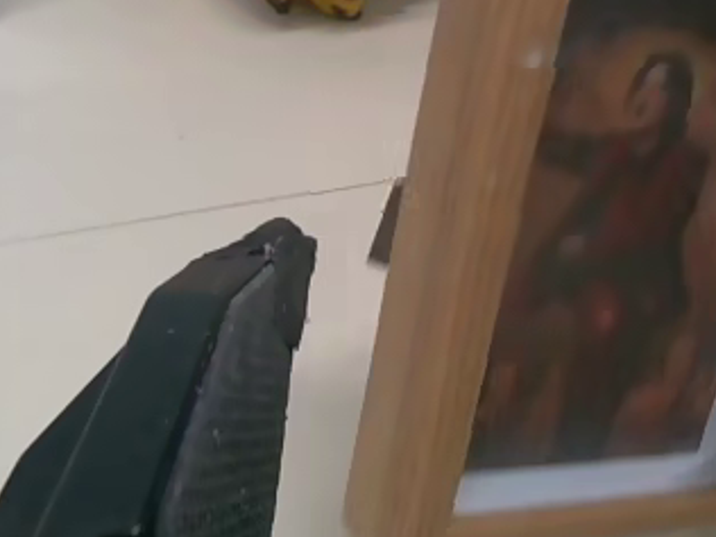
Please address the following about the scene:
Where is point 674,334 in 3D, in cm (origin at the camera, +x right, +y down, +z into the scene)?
(7.4, 1.6, 20.8)

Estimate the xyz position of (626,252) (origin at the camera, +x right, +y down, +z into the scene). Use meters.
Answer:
(0.059, -0.003, 0.196)

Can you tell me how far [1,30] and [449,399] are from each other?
40.2 cm

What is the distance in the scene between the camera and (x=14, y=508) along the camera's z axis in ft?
0.218

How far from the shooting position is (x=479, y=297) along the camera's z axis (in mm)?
167

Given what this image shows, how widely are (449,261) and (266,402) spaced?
80mm

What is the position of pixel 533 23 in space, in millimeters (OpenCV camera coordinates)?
(29, -41, 147)

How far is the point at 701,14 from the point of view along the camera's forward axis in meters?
0.173

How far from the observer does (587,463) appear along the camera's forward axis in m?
0.212

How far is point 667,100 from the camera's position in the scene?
0.595 ft

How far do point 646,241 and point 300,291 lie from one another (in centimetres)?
11.7

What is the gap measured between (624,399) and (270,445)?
13.8cm

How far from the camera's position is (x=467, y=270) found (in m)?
0.162

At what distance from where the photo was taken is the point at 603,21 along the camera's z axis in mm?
165

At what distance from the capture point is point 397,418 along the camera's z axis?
179mm

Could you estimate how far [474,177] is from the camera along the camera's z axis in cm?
15.7

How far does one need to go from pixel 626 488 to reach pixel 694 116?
90 millimetres

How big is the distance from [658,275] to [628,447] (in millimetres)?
44
